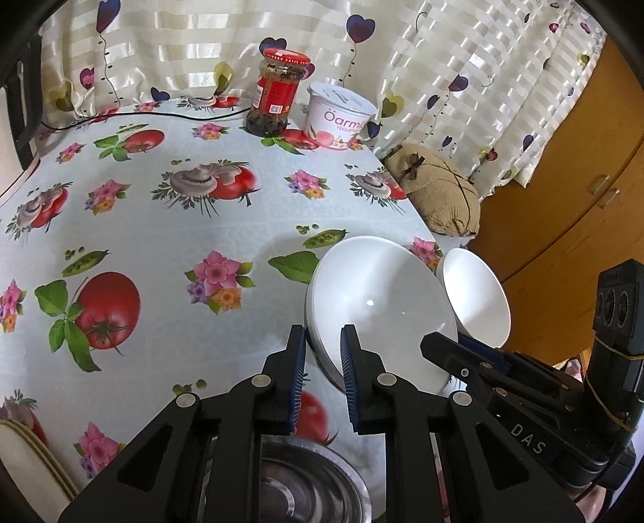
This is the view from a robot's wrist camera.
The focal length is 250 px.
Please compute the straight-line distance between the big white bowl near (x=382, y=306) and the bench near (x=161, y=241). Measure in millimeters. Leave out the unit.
196
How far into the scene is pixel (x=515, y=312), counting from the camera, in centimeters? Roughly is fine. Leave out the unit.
72
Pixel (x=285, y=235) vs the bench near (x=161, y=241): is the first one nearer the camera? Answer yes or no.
No
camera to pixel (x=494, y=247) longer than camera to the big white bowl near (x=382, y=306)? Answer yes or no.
Yes
